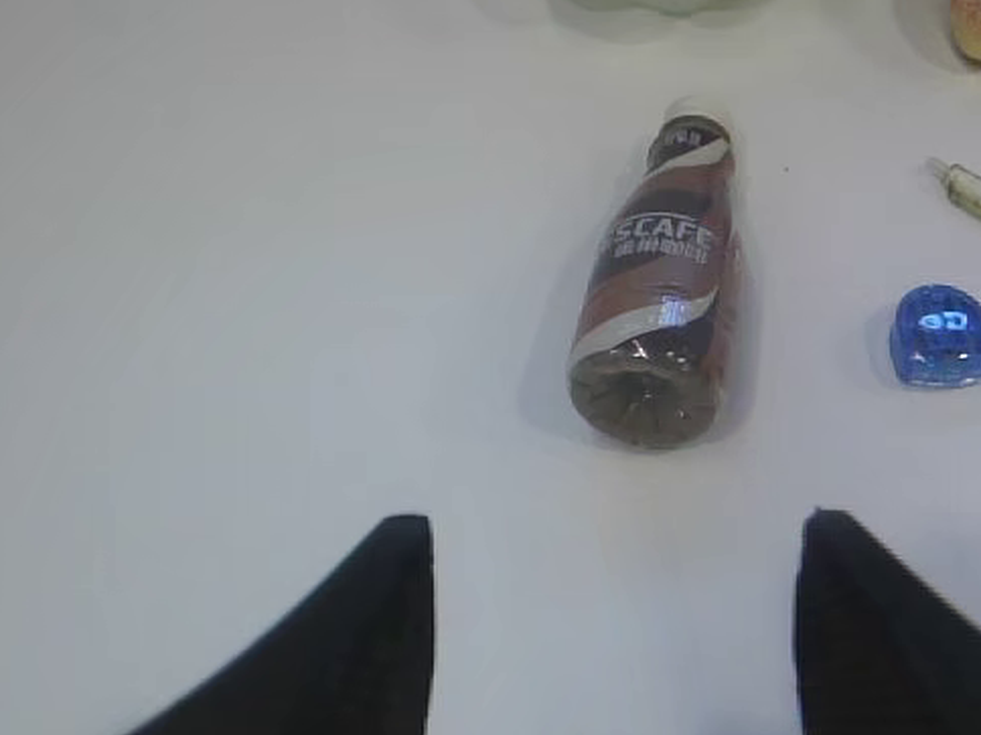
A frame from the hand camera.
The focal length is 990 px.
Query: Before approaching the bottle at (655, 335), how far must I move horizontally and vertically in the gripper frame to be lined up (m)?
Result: It's 0.016m to the right and 0.050m down.
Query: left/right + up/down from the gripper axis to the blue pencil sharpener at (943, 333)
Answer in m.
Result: It's 0.127m to the right and 0.066m down.
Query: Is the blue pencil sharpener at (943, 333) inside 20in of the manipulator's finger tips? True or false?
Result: true
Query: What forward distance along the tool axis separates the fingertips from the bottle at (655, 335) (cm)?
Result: Close to 20.6cm.
